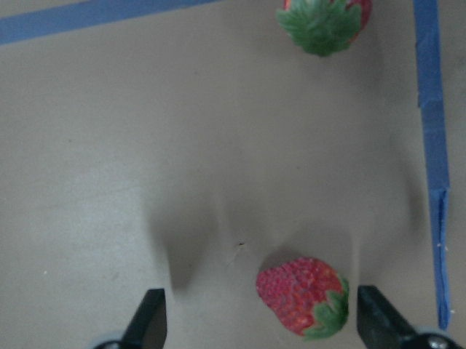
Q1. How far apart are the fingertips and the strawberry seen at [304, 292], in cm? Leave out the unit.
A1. 3.2

